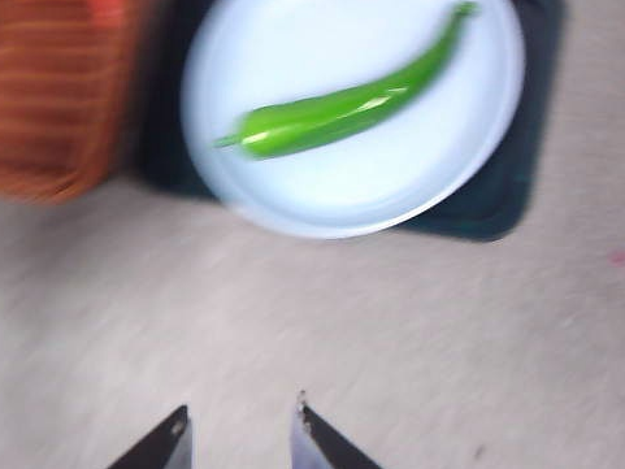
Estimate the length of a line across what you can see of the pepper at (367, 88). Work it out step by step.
True size ≈ 14.5 cm
Edges: (247, 152), (456, 42)
Size in the image = √((456 - 247)² + (152 - 42)²) = 236 px
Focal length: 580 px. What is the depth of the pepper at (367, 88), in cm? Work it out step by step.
Distance from the camera = focal length × true size / size in the image = 580 × 14.5 / 236 = 35.6 cm
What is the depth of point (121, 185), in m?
0.444
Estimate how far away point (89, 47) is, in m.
0.460
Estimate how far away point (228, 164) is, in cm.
39.5
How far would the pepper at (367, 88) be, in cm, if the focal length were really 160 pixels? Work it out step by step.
Distance from the camera = focal length × true size / size in the image = 160 × 14.5 / 236 = 9.8 cm
